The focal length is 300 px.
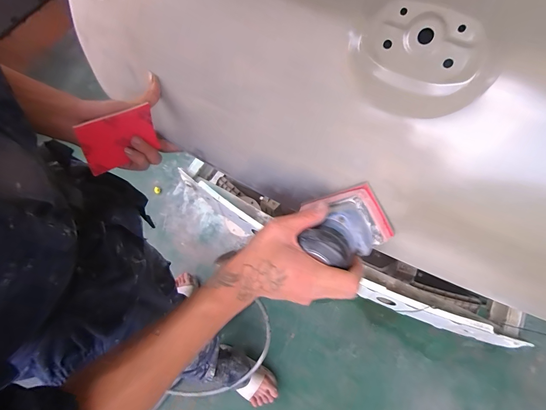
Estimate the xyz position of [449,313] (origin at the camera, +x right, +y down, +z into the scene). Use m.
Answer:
(0.430, 0.264, 0.736)

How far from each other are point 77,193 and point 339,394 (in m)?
1.106

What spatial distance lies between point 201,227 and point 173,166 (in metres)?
0.368

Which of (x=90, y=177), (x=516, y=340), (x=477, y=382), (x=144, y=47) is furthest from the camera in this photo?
(x=477, y=382)

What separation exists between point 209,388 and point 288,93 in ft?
3.591

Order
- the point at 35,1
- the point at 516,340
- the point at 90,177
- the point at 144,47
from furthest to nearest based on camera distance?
the point at 35,1, the point at 516,340, the point at 90,177, the point at 144,47

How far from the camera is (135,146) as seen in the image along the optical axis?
417 millimetres

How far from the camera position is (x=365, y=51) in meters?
0.292

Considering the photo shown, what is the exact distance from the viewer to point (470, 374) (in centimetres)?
110.5

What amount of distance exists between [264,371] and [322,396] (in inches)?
8.99

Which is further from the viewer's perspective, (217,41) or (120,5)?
(120,5)

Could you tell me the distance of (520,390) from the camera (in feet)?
3.531

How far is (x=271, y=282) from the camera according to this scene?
1.056 feet

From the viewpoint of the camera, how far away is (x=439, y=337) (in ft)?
3.857

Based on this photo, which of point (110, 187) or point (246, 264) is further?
point (110, 187)

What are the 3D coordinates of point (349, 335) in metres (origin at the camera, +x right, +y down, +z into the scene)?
(0.299, 0.513, 1.189)

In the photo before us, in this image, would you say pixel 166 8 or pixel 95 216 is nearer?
pixel 166 8

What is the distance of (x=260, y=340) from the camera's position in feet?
3.862

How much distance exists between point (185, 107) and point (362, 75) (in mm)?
241

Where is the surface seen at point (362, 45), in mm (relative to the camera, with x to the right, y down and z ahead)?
(86, -152, 289)

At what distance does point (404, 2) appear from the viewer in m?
0.258

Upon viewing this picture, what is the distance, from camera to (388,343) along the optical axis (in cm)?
117.0

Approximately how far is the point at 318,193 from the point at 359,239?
0.257ft
